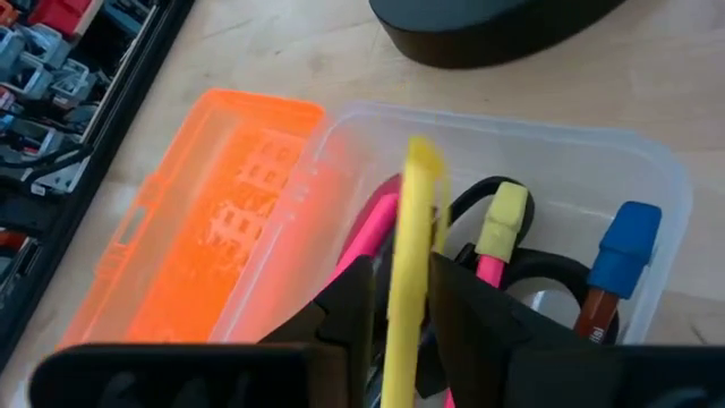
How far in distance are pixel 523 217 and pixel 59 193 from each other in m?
0.492

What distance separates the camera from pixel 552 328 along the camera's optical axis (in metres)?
0.063

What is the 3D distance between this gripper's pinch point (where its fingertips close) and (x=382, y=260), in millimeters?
39

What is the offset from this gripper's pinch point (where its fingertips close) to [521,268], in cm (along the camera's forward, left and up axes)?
(0.5, -3.9, -0.1)

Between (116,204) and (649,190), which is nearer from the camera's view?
(649,190)

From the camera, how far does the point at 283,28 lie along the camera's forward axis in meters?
0.308

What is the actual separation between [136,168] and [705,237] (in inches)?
17.35

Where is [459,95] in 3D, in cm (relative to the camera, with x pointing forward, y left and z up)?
(17.7, -4.6, 5.3)

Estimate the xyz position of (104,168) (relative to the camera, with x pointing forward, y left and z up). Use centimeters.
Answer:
(43.1, 30.8, 4.4)

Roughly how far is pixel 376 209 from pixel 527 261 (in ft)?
0.213

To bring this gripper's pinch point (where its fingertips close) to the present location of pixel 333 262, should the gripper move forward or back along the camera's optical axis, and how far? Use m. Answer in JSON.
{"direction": "forward", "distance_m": 0.064}

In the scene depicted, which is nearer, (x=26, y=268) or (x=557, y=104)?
(x=557, y=104)

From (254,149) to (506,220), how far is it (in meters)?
0.184

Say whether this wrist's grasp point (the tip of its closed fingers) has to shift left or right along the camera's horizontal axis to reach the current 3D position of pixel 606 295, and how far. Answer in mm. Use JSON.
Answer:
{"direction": "right", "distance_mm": 49}

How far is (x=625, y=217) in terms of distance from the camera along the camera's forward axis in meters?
0.092

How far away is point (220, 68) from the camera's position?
13.91 inches

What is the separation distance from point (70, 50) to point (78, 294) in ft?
5.830

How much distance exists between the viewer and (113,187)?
1.314 feet

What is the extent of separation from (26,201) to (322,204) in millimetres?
397

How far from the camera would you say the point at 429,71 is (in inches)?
7.60

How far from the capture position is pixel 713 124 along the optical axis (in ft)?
0.376

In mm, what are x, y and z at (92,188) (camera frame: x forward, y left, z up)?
(422, 317, 19)

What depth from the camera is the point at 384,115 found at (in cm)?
15.5

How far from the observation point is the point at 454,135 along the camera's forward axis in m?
0.141

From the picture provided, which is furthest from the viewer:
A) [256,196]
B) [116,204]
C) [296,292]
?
[116,204]

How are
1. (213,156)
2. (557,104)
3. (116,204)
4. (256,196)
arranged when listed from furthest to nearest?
1. (116,204)
2. (213,156)
3. (256,196)
4. (557,104)

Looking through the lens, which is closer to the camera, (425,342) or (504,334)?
(504,334)
